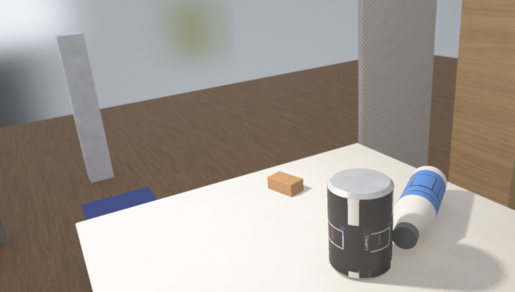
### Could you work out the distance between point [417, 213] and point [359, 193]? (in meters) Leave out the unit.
0.12

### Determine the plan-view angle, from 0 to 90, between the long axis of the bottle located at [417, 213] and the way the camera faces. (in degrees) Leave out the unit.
31

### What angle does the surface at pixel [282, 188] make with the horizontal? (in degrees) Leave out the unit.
90

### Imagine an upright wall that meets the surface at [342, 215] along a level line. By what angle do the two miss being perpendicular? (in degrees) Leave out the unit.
90

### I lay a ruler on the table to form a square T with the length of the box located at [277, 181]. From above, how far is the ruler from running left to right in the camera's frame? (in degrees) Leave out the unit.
43

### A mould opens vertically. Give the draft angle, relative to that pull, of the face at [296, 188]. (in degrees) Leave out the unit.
0

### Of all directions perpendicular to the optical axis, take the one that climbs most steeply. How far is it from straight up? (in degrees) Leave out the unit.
21

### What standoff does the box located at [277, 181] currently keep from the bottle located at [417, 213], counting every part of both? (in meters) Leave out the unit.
0.16

